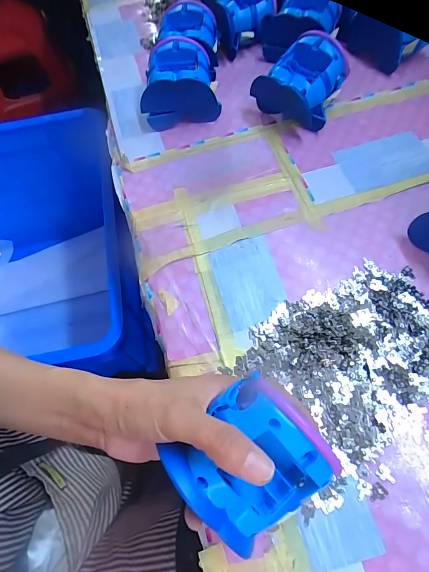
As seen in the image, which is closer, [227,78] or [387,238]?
[387,238]

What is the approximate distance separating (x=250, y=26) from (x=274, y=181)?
336 millimetres

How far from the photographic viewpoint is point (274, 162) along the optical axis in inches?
16.57

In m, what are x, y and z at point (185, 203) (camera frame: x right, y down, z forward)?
(-0.034, -0.097, 0.394)

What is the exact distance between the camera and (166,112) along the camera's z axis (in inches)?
17.56

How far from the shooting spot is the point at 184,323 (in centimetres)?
33.0

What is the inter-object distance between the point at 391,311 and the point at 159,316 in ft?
0.74

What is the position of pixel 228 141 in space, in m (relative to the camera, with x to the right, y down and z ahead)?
(0.019, -0.194, 0.449)

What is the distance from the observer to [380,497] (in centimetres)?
26.2

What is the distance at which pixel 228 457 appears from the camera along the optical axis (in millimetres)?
180

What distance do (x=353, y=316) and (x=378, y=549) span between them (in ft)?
0.59

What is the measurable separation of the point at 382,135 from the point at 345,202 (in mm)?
128

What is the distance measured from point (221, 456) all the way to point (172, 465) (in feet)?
0.13

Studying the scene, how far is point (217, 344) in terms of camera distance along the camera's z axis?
1.051 ft

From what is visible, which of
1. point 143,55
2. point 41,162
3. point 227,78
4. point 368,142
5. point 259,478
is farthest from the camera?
point 41,162

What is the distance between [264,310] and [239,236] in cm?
9.1

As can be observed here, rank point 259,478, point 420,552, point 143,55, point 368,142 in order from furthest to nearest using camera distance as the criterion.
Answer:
point 143,55
point 368,142
point 420,552
point 259,478

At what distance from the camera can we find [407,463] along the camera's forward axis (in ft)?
0.89

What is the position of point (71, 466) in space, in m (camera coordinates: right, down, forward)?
(-0.163, 0.206, 0.381)

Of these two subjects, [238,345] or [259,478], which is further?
[238,345]

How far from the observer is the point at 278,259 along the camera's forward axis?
357 millimetres

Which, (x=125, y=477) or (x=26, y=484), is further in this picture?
(x=125, y=477)

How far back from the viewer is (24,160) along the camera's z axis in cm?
70.0
